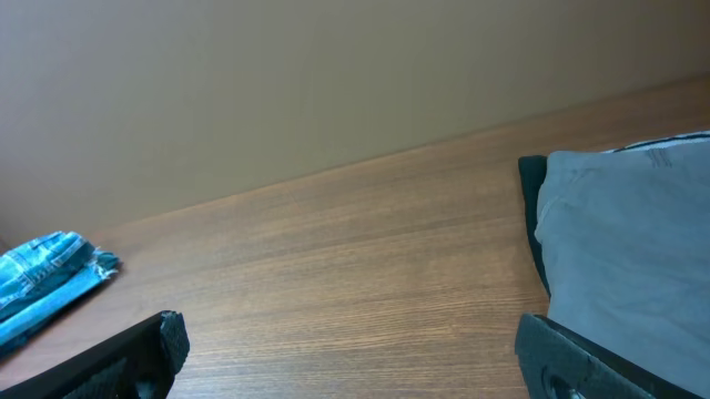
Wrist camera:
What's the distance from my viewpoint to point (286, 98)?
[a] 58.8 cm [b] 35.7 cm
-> [a] 58.8 cm
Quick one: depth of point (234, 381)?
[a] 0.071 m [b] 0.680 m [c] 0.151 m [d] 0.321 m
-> [d] 0.321 m
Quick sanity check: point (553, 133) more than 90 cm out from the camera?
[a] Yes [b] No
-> [b] No
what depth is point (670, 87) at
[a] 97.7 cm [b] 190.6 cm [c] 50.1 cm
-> [c] 50.1 cm
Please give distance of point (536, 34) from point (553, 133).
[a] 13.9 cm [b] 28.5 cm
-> [a] 13.9 cm
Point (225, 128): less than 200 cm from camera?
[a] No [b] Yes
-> [b] Yes
